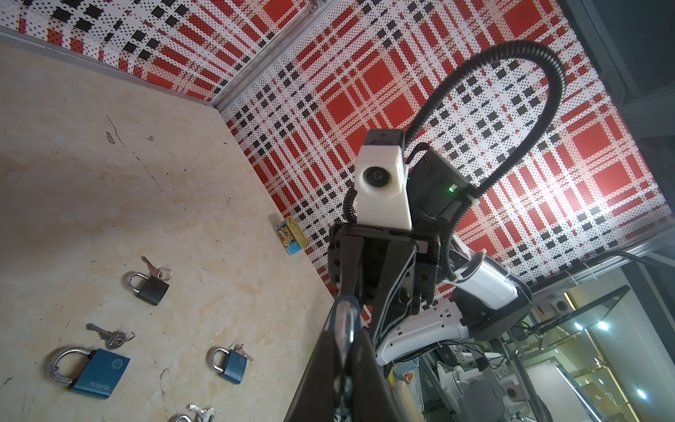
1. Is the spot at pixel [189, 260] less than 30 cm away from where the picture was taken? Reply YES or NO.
NO
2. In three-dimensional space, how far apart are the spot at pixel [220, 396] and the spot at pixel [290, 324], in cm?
Best guess: 21.3 cm.
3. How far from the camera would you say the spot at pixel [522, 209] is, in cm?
It's 70.3 cm away.
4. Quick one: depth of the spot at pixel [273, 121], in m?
The camera is 0.804 m from the spot at pixel [273, 121].
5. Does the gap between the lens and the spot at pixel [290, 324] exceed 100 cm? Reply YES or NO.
NO
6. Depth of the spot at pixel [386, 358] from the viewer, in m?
It's roughly 0.475 m from the lens.
